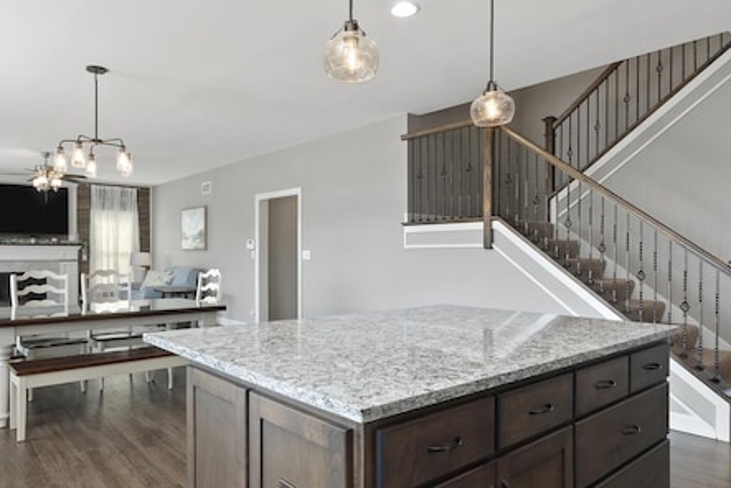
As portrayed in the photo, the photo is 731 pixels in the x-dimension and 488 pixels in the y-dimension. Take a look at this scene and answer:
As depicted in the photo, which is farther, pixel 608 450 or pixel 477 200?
pixel 477 200

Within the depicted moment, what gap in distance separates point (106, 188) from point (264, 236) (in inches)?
177

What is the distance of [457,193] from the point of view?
5.93 meters

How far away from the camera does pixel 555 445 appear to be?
1.55 m

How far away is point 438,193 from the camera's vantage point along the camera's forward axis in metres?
5.79

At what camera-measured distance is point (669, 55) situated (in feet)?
17.5

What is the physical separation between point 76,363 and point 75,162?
165cm

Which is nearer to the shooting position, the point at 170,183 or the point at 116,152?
the point at 116,152

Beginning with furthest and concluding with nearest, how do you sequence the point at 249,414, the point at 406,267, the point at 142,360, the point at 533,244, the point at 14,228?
the point at 14,228, the point at 406,267, the point at 533,244, the point at 142,360, the point at 249,414

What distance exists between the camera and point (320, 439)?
114 centimetres

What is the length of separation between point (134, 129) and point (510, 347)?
5.59m

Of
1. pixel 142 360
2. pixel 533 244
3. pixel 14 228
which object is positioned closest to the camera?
pixel 142 360

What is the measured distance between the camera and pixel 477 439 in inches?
50.8

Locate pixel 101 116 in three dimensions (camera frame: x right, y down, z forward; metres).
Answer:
(-2.80, -1.35, 5.35)

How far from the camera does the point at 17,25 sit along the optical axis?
3161 mm

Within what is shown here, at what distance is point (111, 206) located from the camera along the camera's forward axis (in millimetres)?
10038

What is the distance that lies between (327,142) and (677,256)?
391 cm

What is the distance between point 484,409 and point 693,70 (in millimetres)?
5006

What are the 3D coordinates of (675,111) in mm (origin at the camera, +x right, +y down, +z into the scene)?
(2731, -1169, 4772)

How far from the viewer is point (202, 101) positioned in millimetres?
4950

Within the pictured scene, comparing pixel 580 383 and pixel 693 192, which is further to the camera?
pixel 693 192

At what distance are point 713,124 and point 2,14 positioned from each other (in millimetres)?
5297

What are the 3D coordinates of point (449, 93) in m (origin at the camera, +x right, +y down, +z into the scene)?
(0.76, -1.38, 4.82)
